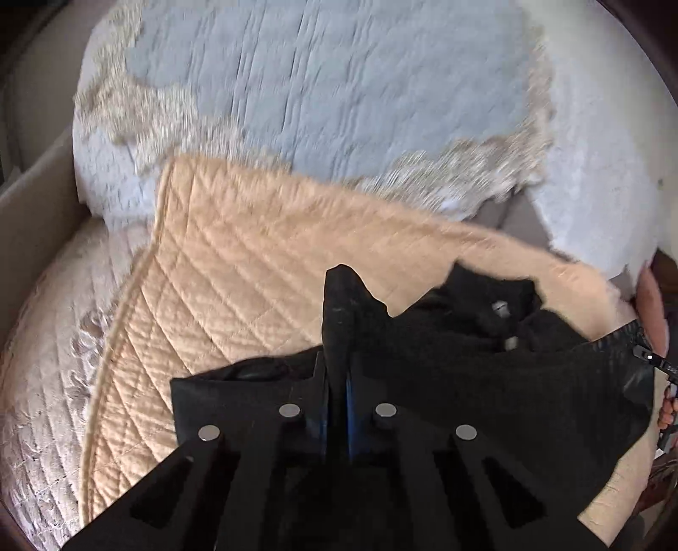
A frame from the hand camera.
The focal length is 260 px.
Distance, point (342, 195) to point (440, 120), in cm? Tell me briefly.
About 16.1 cm.

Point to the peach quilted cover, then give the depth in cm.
(263, 271), 21.6 cm

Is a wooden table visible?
No.

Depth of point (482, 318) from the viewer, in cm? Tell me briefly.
Approximately 20.2 cm.

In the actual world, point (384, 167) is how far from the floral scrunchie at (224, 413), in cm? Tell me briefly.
I don't see a floral scrunchie.

